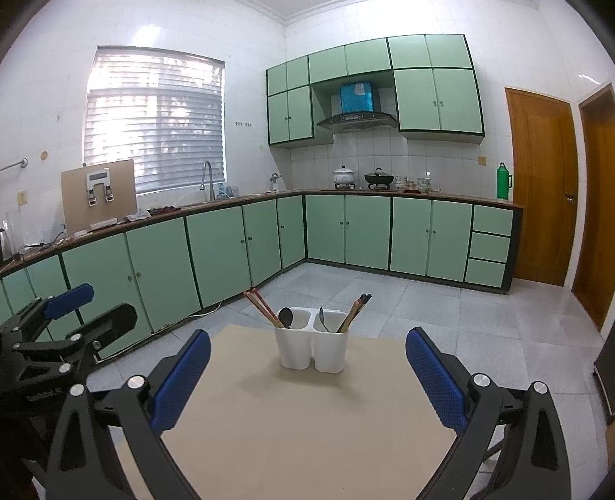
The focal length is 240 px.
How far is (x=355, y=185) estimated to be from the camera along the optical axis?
2.67 meters

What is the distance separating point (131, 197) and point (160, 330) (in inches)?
34.95

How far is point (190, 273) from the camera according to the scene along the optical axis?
58.92 inches

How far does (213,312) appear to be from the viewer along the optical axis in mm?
1663

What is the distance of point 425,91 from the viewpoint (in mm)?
1598

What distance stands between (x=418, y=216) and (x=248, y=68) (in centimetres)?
244.0

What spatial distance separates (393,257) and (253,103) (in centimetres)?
224.0

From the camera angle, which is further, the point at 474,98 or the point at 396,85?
the point at 396,85

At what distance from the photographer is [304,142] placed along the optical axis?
8.650 feet

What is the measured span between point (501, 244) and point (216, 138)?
272.8 centimetres

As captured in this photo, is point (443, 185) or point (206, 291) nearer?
point (206, 291)

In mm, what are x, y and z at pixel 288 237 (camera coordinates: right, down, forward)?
(-186, -123, 2357)

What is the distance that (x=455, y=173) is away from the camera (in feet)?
6.71

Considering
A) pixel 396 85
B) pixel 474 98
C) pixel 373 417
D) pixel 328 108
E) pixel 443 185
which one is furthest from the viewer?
pixel 328 108

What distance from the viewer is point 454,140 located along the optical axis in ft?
6.22

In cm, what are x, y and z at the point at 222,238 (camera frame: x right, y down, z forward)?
(-60.7, -8.8, 167.9)

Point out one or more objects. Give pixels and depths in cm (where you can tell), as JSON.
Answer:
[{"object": "white two-compartment utensil holder", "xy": [314, 349], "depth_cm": 45.8}, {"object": "dark spoon", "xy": [285, 317]}, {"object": "metal spoon", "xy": [322, 318], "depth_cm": 46.3}, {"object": "beige table", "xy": [292, 426], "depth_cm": 33.3}]

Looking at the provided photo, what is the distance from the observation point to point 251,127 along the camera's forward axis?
2423mm
